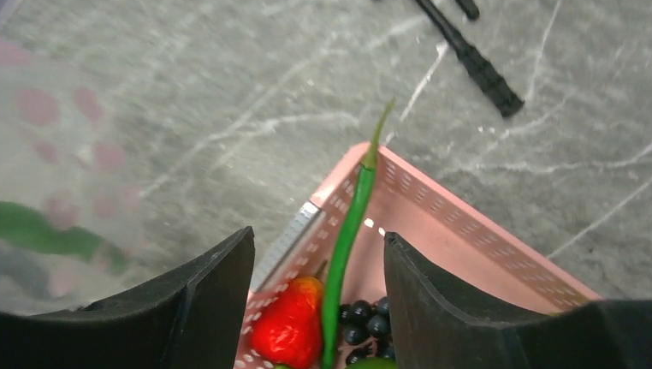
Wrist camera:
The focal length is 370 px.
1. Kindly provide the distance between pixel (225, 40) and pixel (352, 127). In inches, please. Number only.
7.1
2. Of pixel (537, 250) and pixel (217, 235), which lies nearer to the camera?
pixel (537, 250)
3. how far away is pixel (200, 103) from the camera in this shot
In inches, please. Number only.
16.0
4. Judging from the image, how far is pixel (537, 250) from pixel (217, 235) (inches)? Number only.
11.8
